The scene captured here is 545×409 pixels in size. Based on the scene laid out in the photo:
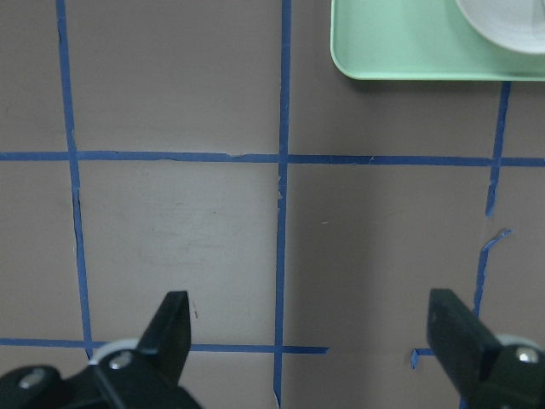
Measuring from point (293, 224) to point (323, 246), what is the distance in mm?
44

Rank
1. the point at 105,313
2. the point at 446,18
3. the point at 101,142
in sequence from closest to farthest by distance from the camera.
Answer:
1. the point at 446,18
2. the point at 101,142
3. the point at 105,313

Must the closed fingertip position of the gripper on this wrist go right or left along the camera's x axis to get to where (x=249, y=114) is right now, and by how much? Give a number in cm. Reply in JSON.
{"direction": "left", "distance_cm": 4.4}

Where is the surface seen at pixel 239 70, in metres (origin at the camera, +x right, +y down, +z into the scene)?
(-0.043, -0.143, 0.429)

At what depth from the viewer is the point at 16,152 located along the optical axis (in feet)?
1.478

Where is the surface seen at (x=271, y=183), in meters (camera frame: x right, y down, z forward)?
(-0.009, -0.022, 0.454)

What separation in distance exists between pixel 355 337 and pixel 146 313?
0.258 meters

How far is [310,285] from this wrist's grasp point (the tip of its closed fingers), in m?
0.325

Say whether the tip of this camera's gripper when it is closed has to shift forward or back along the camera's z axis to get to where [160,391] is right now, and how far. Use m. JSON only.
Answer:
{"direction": "back", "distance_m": 0.078}

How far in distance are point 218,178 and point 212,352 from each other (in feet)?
0.719

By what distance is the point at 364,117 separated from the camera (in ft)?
1.435

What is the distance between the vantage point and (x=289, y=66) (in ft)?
1.404

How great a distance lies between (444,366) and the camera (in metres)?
0.132

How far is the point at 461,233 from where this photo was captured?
0.462 meters

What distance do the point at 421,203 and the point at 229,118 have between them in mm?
237

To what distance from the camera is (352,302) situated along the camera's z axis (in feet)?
1.578

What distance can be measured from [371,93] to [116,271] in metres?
0.360

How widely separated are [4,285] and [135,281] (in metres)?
0.163

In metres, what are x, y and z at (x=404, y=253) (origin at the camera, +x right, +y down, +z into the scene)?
(0.146, 0.059, 0.468)

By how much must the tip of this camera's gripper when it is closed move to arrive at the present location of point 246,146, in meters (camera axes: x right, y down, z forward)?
(-0.048, -0.102, 0.286)

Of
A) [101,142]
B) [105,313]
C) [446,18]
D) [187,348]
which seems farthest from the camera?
[105,313]

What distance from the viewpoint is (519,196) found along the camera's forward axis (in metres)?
0.453

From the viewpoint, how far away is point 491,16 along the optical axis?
1.351 feet

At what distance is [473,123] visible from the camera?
17.21 inches

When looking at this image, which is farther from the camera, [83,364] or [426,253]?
[83,364]

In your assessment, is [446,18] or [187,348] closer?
[187,348]

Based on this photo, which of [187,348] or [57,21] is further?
[57,21]
